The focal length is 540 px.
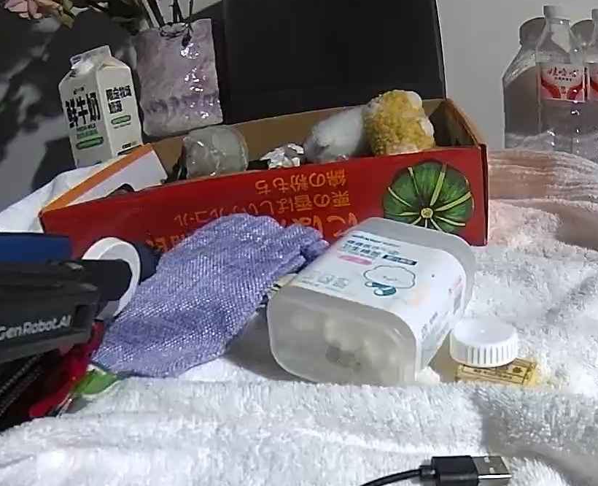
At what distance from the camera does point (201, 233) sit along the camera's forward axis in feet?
1.099

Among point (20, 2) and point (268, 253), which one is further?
point (20, 2)

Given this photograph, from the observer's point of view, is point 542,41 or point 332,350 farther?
point 542,41

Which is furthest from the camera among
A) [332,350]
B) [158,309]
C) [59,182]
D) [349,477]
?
[59,182]

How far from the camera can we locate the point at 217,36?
664 mm

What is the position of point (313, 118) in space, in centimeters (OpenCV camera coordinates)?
(1.4, -12.8, 54.7)

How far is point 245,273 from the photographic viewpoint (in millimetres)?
278

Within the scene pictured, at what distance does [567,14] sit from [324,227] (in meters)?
0.473

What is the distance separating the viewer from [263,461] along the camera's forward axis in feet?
0.584

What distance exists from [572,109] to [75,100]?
1.982ft

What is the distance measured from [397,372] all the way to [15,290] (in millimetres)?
134

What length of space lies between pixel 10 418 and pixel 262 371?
115 mm

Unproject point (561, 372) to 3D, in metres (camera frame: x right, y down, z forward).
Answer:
(0.109, 0.049, 0.201)

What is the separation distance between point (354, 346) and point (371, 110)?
12.58 inches

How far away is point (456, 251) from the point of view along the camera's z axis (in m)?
0.233

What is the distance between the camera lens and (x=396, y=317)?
0.191 metres

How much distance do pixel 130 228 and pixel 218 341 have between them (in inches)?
6.23

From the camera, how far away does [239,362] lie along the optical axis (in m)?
0.245

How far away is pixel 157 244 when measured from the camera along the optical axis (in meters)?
0.376

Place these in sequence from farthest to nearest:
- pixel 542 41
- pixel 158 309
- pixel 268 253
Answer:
pixel 542 41 → pixel 268 253 → pixel 158 309

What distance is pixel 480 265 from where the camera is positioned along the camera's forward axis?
315 millimetres

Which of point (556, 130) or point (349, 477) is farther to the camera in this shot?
point (556, 130)

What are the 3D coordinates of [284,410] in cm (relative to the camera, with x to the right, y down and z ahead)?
(-0.6, 6.2, 19.6)
